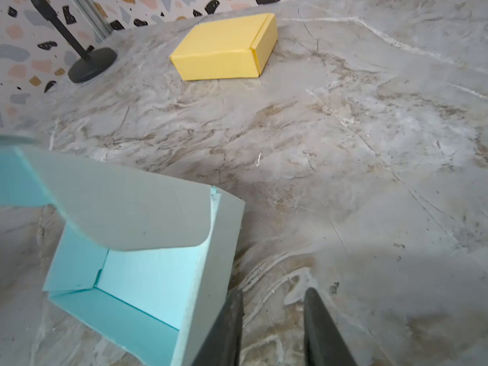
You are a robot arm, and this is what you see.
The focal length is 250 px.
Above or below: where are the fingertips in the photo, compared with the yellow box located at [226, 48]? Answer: The fingertips appear below the yellow box located at [226, 48] in the photo.
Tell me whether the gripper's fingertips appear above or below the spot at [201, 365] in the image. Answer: In the image, the gripper's fingertips are above the spot at [201, 365].
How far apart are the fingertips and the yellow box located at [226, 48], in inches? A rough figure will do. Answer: Something like 14 inches.
